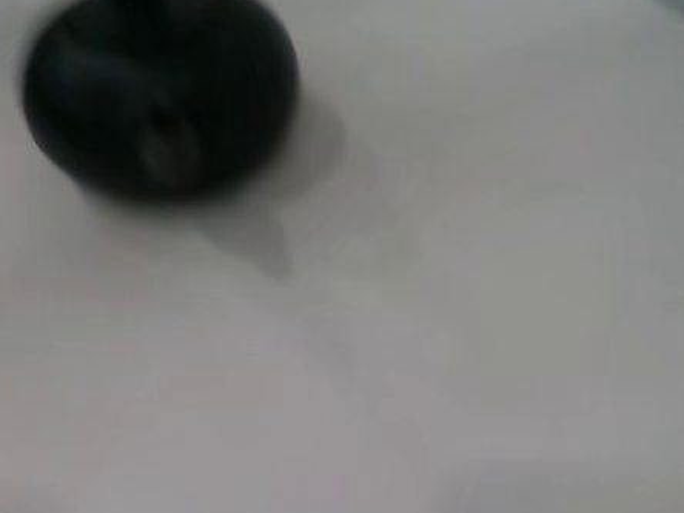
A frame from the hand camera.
Pixel x=307, y=268 has a depth from the camera of 16.5 inches.
Taking depth into account, the teacup at pixel x=159, y=85 and pixel x=660, y=361 are 9.3 inches apart.
The range from the camera to pixel x=388, y=482 is 12.9 inches.
The distance from the camera to the teacup at pixel x=159, y=85 is 15.9 inches.
